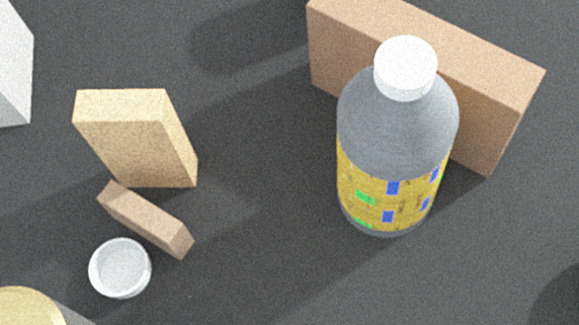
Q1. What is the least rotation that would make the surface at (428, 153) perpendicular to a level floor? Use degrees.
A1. 30 degrees

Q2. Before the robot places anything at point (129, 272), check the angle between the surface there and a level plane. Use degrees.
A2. 0 degrees

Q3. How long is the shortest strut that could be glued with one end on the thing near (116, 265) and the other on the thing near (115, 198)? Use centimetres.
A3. 0.7 cm

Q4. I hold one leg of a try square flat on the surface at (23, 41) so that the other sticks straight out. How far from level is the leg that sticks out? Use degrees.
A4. 0 degrees

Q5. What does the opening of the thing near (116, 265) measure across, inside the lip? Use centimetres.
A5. 3.7 cm

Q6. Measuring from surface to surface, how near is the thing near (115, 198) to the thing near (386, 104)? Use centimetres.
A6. 10.6 cm

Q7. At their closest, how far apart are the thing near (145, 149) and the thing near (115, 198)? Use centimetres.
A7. 0.9 cm

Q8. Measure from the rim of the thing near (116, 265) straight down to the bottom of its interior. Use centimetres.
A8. 1.5 cm

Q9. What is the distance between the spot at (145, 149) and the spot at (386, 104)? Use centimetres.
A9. 17.5 cm

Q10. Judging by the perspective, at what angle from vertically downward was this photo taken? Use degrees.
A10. 23 degrees

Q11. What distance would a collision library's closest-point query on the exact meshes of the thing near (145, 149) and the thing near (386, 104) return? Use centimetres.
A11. 10.4 cm

